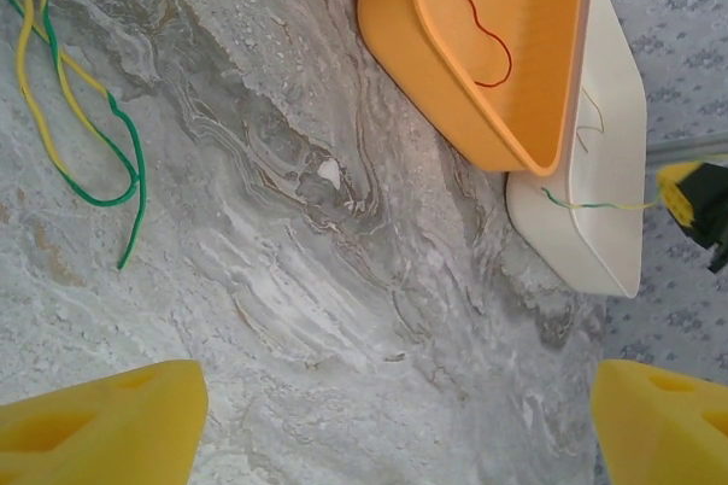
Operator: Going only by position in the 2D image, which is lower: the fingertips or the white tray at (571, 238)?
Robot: The fingertips are lower in the 2D image.
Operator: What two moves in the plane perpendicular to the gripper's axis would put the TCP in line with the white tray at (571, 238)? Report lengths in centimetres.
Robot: Go 17.8 cm right and 16.2 cm down.
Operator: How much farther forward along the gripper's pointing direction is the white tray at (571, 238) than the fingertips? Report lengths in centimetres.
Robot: Approx. 35.4 cm.
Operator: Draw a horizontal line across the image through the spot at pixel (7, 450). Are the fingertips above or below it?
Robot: In the image, the fingertips are above the spot at pixel (7, 450).
